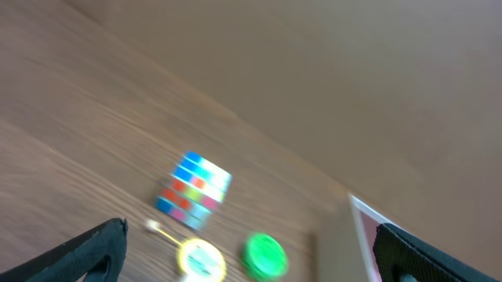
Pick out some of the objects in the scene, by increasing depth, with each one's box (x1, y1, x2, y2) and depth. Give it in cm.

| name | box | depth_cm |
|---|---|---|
| yellow and white toy | [145, 220, 226, 282] | 26.2 |
| colorful puzzle cube | [156, 152, 231, 230] | 27.6 |
| green round lid | [242, 233, 288, 281] | 29.6 |

